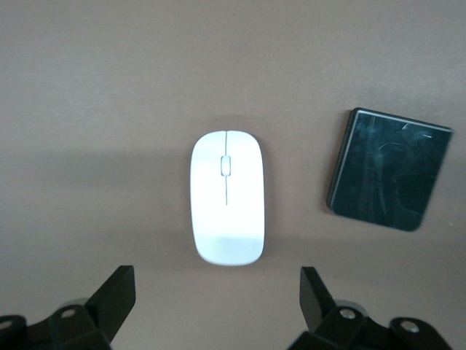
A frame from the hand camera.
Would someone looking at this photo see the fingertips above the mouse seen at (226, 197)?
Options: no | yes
no
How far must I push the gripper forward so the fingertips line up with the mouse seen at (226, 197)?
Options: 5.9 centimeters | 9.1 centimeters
5.9 centimeters
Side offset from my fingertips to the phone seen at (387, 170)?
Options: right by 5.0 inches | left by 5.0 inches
right by 5.0 inches
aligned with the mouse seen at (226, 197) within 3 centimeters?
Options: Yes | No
No
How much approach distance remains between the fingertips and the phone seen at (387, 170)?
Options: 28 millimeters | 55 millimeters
55 millimeters
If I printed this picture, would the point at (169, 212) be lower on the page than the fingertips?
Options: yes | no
no
